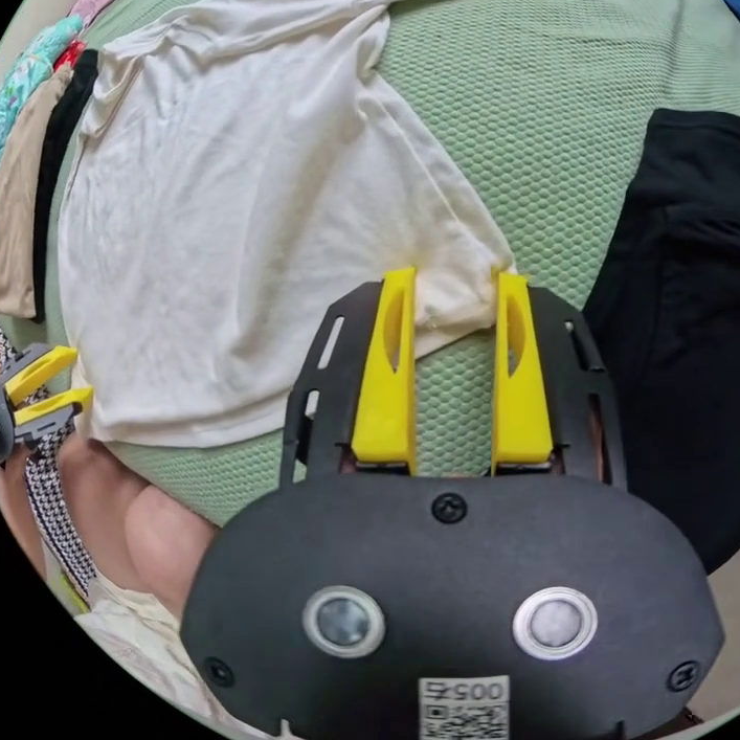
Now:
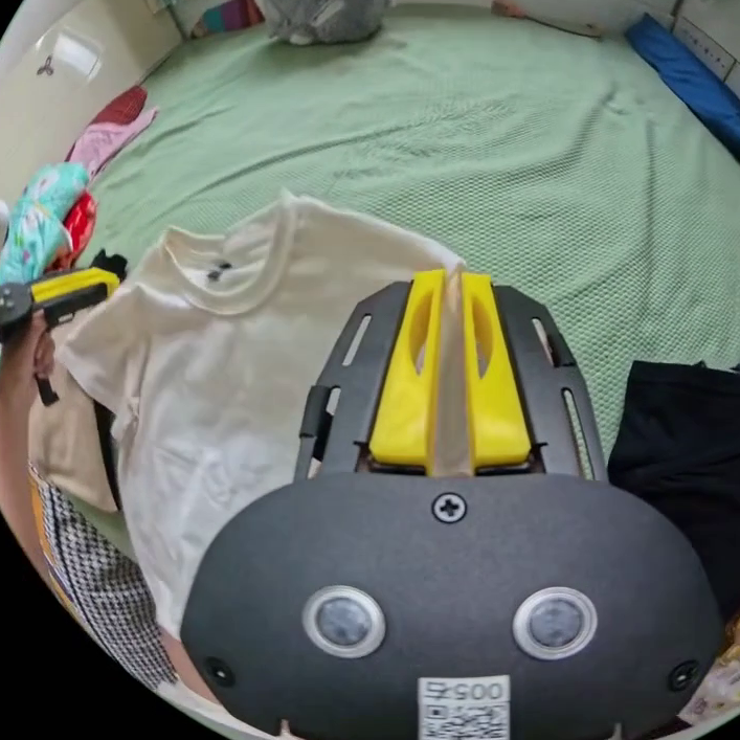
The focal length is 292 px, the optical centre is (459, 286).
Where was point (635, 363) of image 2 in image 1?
[658, 114]
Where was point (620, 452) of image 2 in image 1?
[643, 189]
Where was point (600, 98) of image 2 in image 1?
out of view
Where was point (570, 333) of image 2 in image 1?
[577, 70]
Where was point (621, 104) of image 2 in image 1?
out of view
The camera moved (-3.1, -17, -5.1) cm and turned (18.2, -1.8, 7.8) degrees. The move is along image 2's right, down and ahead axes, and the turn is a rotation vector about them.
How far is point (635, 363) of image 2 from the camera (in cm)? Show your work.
Same point in image 1: (658, 114)
Lens distortion: too large to triangulate
Estimated depth ≈ 25.6 cm
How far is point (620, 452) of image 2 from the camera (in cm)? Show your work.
Same point in image 1: (643, 189)
Lens distortion: too large to triangulate
Estimated depth ≈ 21.1 cm
